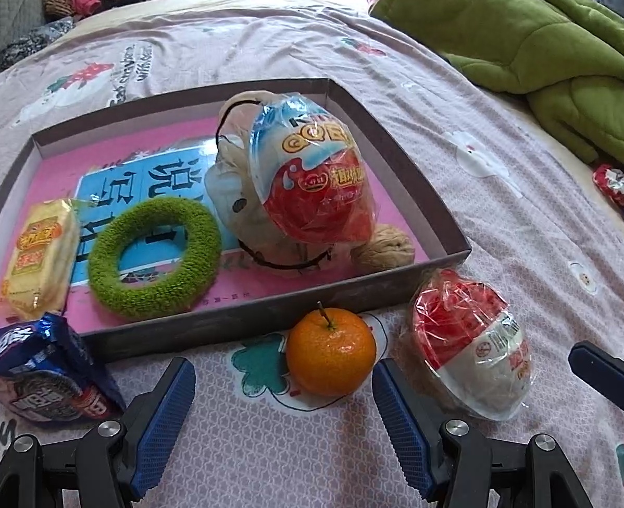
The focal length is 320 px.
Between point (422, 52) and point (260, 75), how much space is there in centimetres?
30.0

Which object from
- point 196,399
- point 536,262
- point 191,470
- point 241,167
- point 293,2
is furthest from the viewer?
point 293,2

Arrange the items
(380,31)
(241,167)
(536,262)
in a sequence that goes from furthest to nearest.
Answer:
(380,31)
(536,262)
(241,167)

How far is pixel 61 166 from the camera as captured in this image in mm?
213

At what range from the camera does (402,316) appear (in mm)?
160

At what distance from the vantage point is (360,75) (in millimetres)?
366

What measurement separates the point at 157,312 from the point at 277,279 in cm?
6.2

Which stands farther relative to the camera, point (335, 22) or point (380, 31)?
point (335, 22)

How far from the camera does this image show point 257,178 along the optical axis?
13.1cm

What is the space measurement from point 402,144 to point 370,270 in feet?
0.553

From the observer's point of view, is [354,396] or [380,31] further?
[380,31]

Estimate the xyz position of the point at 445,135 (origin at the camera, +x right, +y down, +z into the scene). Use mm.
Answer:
(135, -120, 291)

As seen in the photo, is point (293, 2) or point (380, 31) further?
point (293, 2)

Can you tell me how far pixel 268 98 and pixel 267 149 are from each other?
0.064 meters

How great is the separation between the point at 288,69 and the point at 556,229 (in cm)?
34.4

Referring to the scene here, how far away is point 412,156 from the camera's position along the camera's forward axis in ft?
0.854

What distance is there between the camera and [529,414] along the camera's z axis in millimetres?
128

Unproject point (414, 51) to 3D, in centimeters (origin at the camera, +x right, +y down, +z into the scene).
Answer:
(17.5, -33.6, 43.9)

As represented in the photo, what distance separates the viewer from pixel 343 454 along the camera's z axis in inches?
4.39

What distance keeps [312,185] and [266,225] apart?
0.038 metres

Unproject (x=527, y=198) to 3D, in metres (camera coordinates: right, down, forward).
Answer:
(0.202, -0.055, 0.249)

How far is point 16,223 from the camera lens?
170mm

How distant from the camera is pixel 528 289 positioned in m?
0.179
